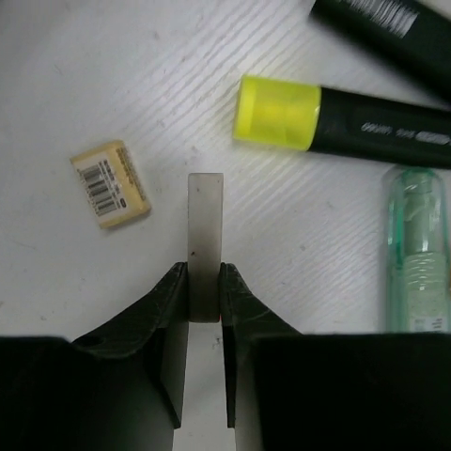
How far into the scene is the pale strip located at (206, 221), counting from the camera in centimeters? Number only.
13.0

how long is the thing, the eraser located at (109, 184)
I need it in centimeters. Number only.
3.2

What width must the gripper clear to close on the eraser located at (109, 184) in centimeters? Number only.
2.2

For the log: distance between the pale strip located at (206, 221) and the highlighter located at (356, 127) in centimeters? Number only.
7.5

